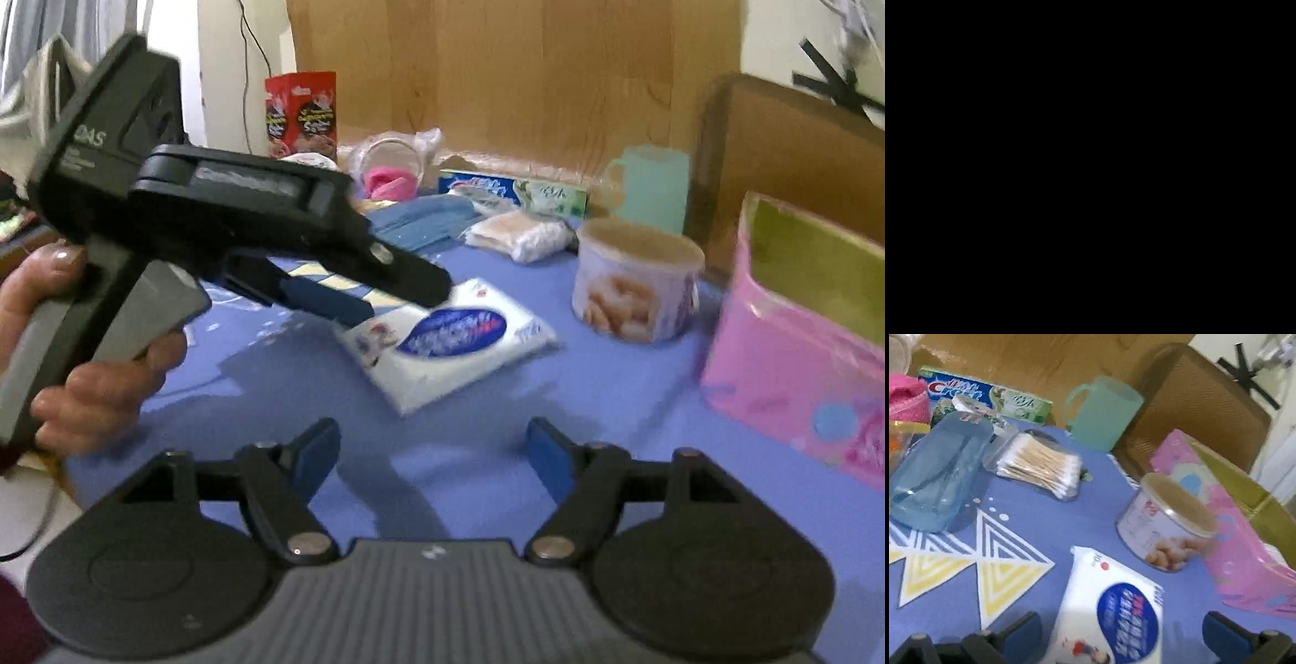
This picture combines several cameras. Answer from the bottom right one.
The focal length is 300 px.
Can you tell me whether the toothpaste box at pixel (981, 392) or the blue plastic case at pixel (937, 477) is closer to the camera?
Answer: The blue plastic case.
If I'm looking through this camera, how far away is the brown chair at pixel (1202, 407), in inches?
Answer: About 19.8 inches.
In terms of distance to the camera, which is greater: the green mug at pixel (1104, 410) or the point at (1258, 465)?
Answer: The point at (1258, 465).
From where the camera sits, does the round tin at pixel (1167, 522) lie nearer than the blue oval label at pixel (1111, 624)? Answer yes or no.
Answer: No.
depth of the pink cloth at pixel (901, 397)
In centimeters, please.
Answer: About 19.4 centimeters.
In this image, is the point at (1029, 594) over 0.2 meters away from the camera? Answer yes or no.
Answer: No.
